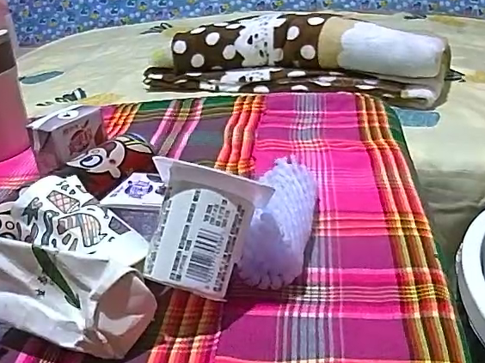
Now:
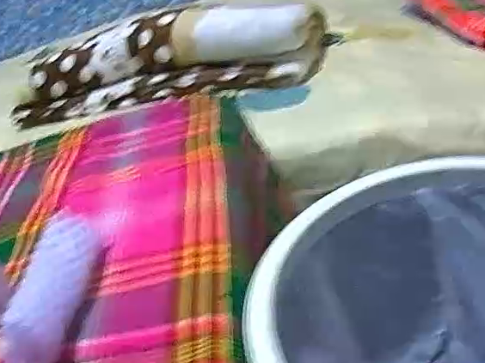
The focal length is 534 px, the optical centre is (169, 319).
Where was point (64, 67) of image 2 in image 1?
[209, 41]
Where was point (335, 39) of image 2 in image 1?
[456, 76]
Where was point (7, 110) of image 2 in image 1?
[135, 70]
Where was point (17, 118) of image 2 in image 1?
[147, 79]
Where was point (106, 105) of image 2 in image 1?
[241, 86]
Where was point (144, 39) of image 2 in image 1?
[292, 33]
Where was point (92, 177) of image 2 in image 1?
[277, 140]
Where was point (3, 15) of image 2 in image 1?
out of view
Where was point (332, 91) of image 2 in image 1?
[460, 121]
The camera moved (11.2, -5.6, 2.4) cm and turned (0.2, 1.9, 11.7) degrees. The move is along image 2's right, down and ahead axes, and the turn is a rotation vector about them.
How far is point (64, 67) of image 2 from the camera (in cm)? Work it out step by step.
Same point in image 1: (209, 41)
Lens distortion: too large to triangulate
Depth ≈ 77.9 cm
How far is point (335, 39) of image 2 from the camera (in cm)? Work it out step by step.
Same point in image 1: (456, 76)
Lens distortion: too large to triangulate
Depth ≈ 78.1 cm
